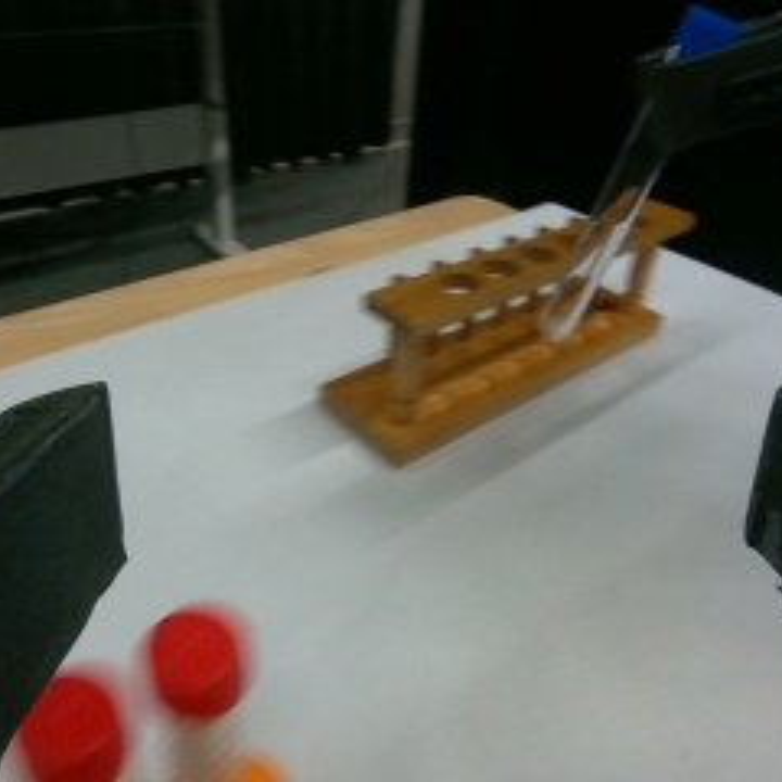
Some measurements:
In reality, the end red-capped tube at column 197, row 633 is 1.8 centimeters wide.
